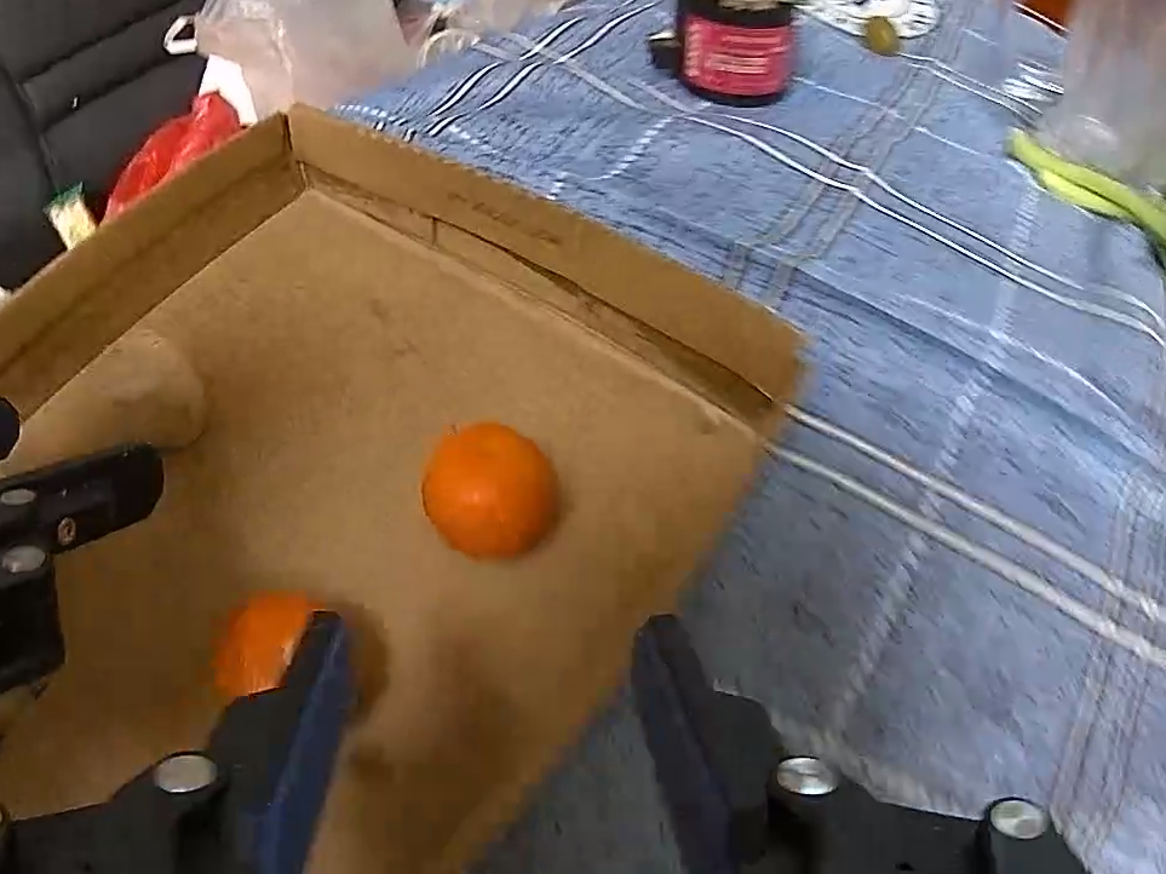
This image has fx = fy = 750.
**In this image, is the orange near 489,489 narrower than 1 centimetre? Reply YES or NO.**
NO

